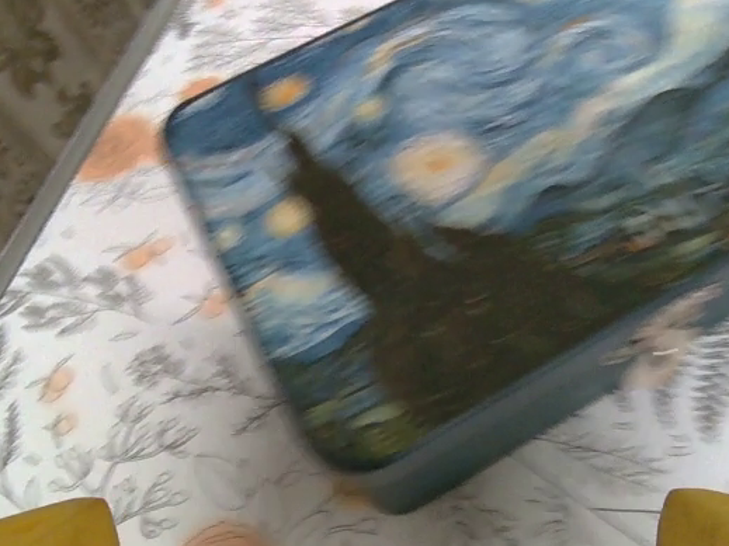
**Question:** Is the dark-blue swirly-painted rectangular box at (483,219) on the left or right of the gripper as seen in the photo?
**Answer:** right

**Question:** fingertips to the dark-blue swirly-painted rectangular box at (483,219), forward component along the tool axis only? Spell it out.
**Answer:** two inches

